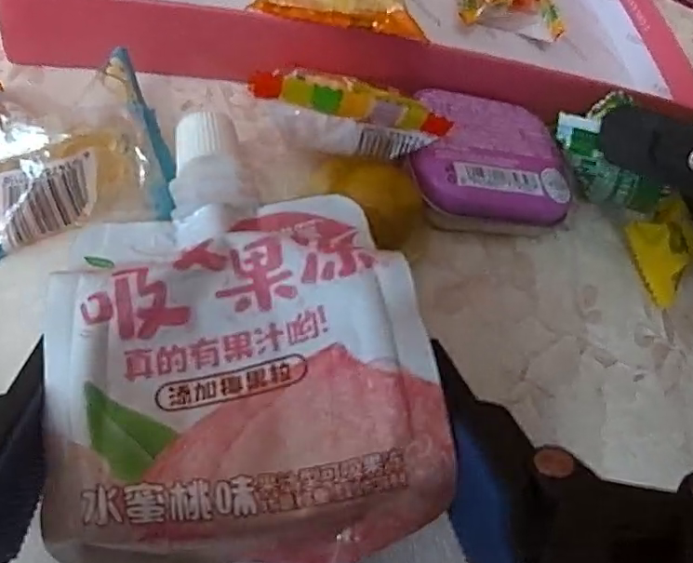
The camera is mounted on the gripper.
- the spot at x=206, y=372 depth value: 10cm
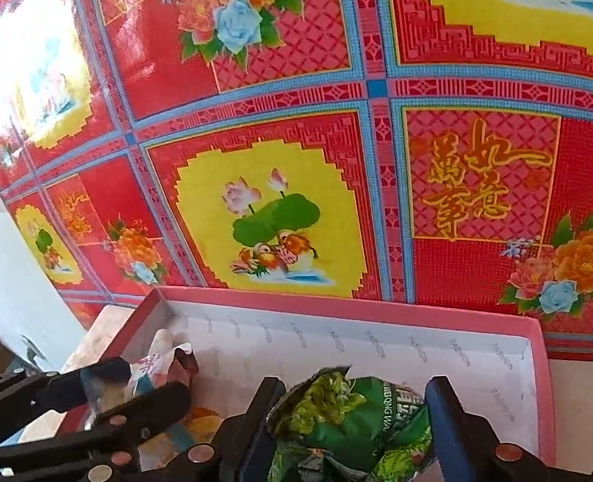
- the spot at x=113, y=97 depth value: 18cm
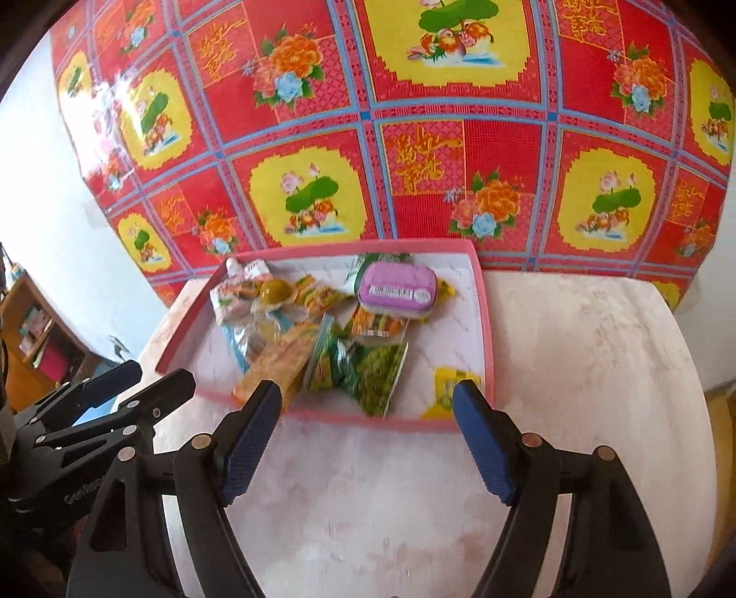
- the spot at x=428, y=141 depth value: 19cm
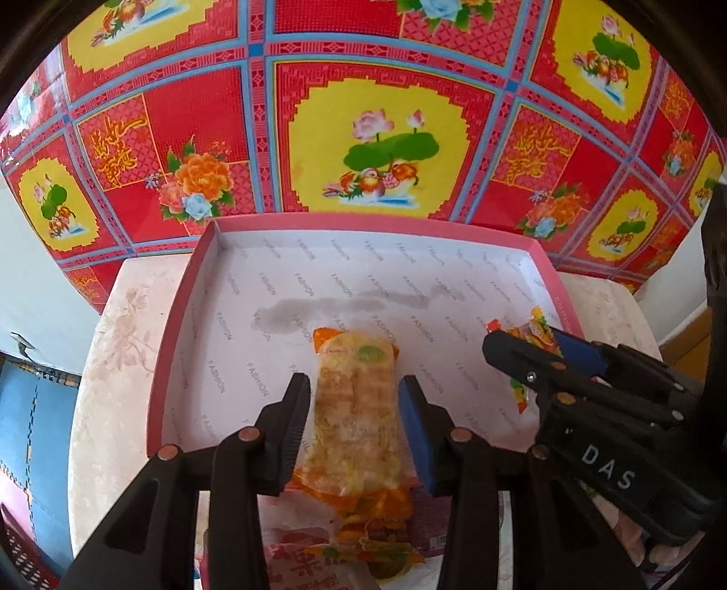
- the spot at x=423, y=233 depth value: 21cm
